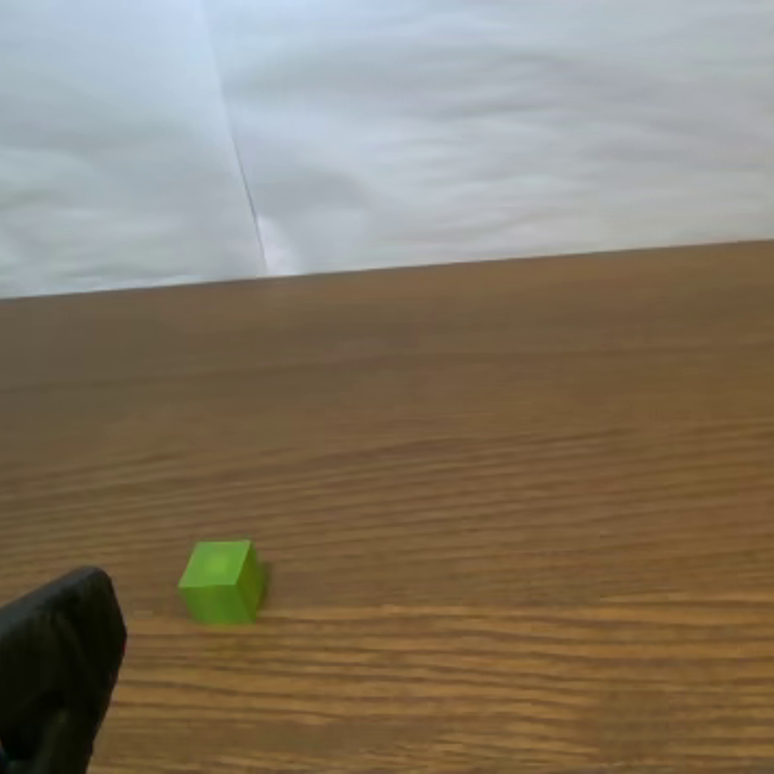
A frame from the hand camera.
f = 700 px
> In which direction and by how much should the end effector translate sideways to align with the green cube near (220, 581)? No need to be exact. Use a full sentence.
Centering the tool tip on the green cube near (220, 581) calls for a sideways translation of 0.11 metres to the left.
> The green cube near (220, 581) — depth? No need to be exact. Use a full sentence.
The depth of the green cube near (220, 581) is 0.30 metres.
